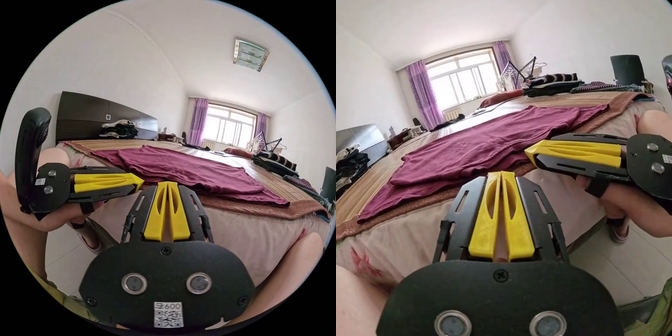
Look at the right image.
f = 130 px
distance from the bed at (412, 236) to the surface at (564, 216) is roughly 32 cm
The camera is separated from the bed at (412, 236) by 20 cm.
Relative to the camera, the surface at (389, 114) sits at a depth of 299 cm.
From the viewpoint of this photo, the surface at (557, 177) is 27 cm away.
